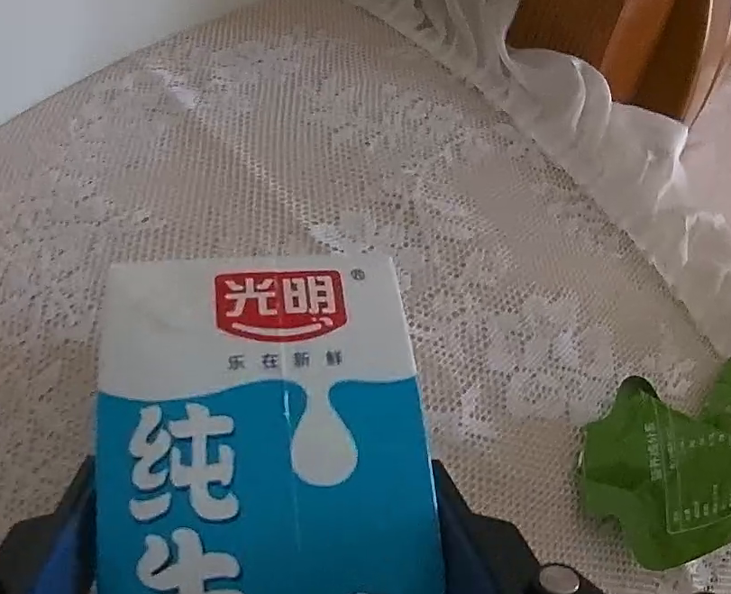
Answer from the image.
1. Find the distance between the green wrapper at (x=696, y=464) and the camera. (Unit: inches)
about 5.3 in
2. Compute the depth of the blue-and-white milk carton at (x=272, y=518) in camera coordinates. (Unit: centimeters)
about 8.9 cm
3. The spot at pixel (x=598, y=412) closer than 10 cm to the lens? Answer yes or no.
no
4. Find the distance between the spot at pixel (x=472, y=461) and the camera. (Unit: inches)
about 5.8 in
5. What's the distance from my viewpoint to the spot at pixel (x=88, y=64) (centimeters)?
about 17.7 cm
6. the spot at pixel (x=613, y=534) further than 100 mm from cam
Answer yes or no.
yes
